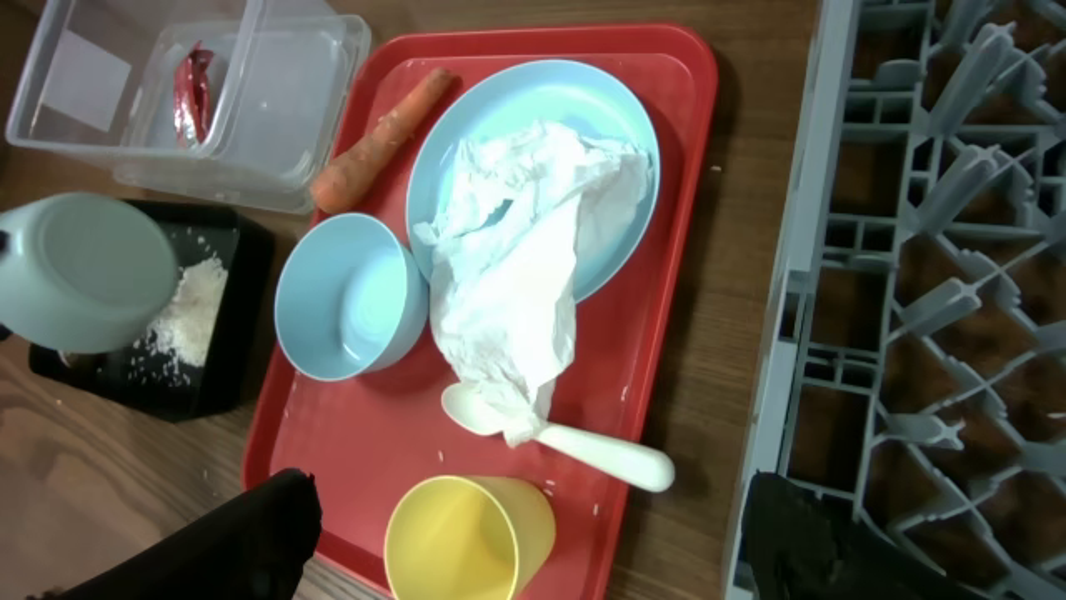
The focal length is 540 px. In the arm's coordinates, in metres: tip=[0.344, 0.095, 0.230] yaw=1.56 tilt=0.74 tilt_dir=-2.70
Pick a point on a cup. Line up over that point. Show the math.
Cup: at (472, 524)
Where the gripper would land: (681, 444)
Error right in the picture ≈ -0.124 m
Error up in the picture ≈ -0.050 m
Picture right, in the arm's axes = (cos(yaw), sin(yaw)) = (cos(1.56), sin(1.56)) = (0.011, 1.000)
Picture up, in the arm's axes = (-sin(yaw), cos(yaw)) = (-1.000, 0.011)
Move = error right * picture right + error up * picture up = -0.124 * (0.011, 1.000) + (-0.050) * (-1.000, 0.011) = (0.049, -0.125) m
Target = tip + move = (0.344, 0.095) + (0.049, -0.125) = (0.393, -0.030) m
Length of the move = sqrt(0.049^2 + (-0.125)^2) = 0.134 m
Already lined up (within 0.02 m)? 0.134 >= 0.02, so no
